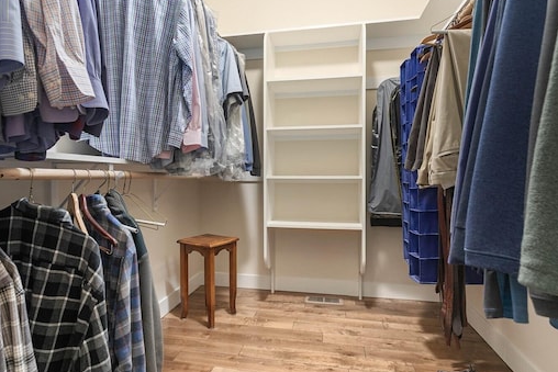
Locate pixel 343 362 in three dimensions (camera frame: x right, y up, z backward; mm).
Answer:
(308, -865, -1537)

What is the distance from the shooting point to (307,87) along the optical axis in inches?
90.9

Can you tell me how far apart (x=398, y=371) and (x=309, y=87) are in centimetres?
184

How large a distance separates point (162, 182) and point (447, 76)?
64.6 inches

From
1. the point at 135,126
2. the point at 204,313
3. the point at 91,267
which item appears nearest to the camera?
the point at 91,267

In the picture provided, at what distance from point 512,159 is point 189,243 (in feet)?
5.59

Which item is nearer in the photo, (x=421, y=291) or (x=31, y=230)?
(x=31, y=230)

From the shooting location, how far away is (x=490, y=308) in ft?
2.05

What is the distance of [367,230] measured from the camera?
2379mm

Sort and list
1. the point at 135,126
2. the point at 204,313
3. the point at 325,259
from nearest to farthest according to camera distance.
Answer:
the point at 135,126 < the point at 204,313 < the point at 325,259

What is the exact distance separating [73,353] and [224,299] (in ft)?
5.55

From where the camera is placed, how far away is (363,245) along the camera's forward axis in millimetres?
2105

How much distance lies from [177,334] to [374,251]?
1498mm

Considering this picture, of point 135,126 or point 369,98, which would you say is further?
point 369,98

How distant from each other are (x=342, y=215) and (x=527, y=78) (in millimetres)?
1947

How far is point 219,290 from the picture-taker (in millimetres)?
2474

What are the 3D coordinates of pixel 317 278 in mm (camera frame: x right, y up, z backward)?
(300, -731, -2470)

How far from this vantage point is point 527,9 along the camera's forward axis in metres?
0.53

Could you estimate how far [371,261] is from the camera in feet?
7.87

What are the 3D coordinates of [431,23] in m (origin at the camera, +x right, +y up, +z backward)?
(0.98, 1.06, -2.06)

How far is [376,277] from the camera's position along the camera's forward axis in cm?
240

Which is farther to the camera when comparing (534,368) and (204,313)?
(204,313)

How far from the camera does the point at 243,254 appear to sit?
257cm
